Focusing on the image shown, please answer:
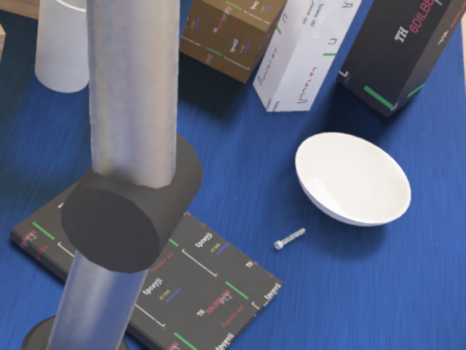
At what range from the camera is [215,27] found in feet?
3.007

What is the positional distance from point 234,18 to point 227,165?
14.2cm

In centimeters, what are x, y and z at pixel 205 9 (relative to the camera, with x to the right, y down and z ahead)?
(-2.5, -15.0, 90.9)

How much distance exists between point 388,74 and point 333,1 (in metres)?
0.133

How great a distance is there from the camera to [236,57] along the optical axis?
92.9 centimetres

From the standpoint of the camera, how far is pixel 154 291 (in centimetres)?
72.4

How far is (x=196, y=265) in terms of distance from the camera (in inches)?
29.66

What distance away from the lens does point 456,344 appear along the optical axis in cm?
79.1

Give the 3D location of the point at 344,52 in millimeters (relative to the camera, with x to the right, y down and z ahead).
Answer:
(116, -126, 1030)

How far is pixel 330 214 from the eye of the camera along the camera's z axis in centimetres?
82.6

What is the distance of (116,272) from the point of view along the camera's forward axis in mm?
544

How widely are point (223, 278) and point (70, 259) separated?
11.5cm

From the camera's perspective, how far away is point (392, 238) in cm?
85.5

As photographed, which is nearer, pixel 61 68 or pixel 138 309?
pixel 138 309

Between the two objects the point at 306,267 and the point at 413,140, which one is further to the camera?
the point at 413,140

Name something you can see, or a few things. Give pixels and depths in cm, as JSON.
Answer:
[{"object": "bolt", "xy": [289, 238], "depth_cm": 81.1}]

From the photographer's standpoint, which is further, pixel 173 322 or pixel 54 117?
pixel 54 117

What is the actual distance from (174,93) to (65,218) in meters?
0.090
